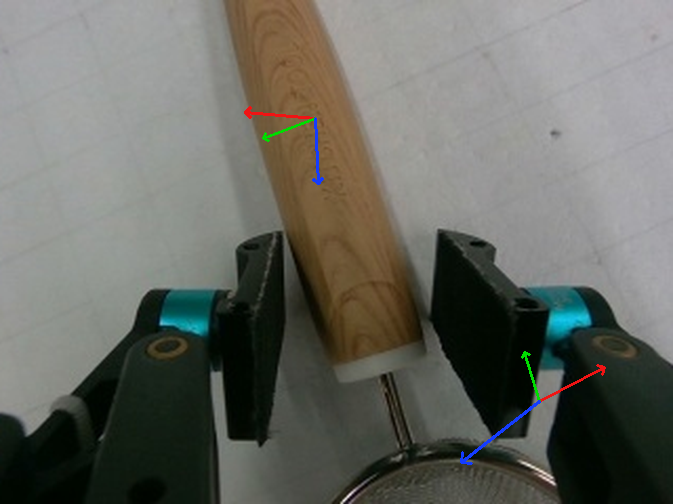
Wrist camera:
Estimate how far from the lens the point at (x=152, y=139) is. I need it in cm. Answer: 11.6 centimetres
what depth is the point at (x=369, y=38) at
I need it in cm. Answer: 11.7 centimetres
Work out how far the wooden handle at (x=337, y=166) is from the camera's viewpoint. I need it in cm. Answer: 9.4 centimetres
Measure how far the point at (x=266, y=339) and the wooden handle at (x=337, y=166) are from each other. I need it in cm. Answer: 3.9 centimetres
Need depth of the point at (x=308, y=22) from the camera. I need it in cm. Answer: 10.1 centimetres
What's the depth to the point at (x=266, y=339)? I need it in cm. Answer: 7.3 centimetres
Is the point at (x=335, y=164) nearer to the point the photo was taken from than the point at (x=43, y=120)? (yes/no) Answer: yes
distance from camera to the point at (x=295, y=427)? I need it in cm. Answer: 10.4 centimetres
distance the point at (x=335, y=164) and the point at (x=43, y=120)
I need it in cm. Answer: 8.4 centimetres
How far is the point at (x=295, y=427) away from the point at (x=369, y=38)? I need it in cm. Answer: 9.8 centimetres
